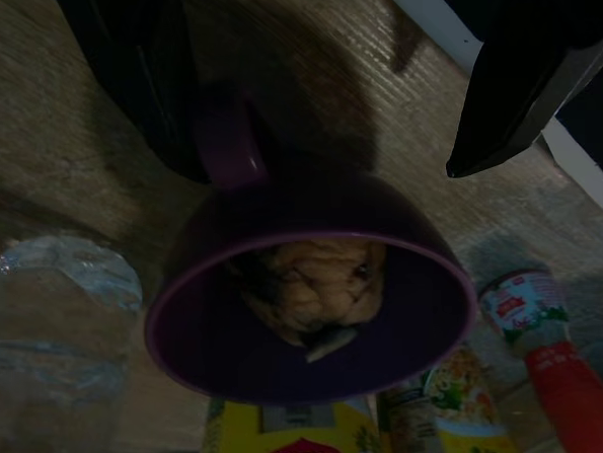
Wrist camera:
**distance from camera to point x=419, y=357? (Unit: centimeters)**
13.3 cm

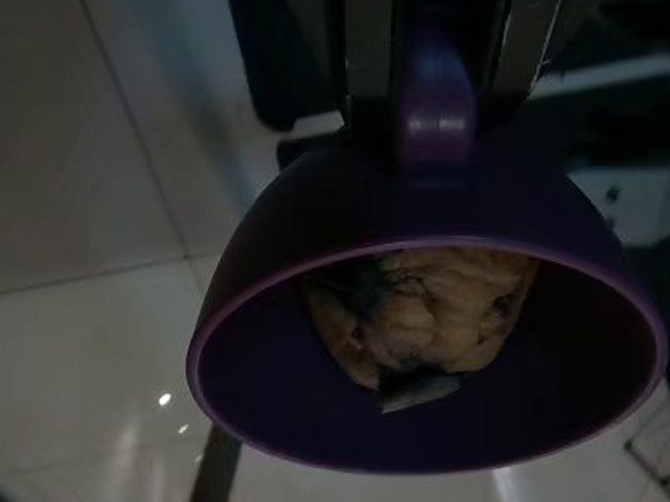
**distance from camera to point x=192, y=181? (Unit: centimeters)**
91.4 cm

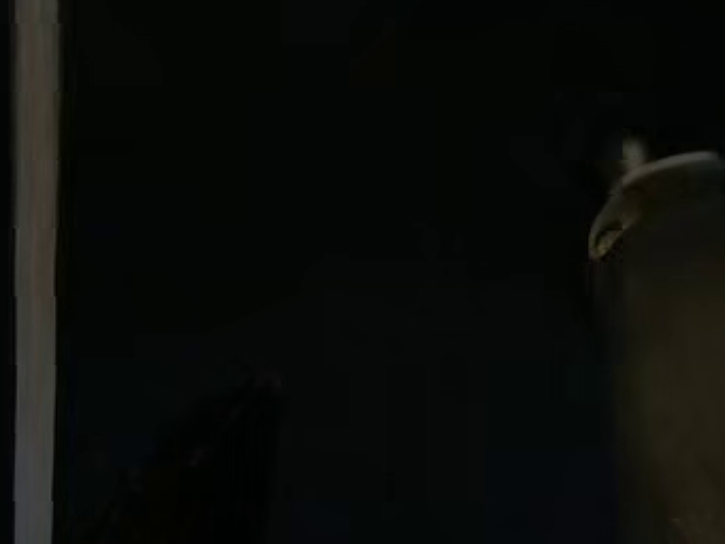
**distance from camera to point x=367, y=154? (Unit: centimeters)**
59.4 cm

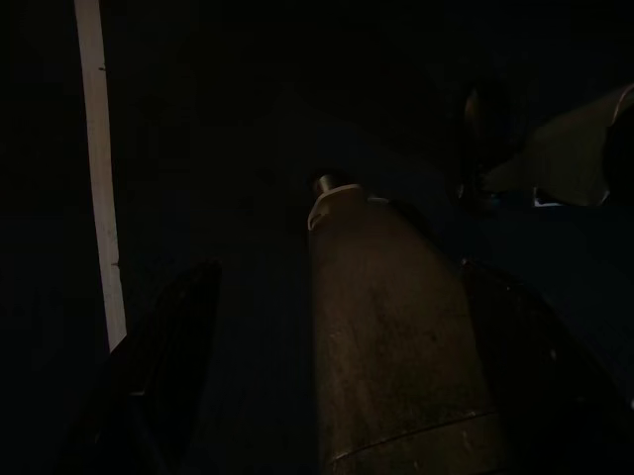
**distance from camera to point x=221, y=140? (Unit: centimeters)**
56.8 cm

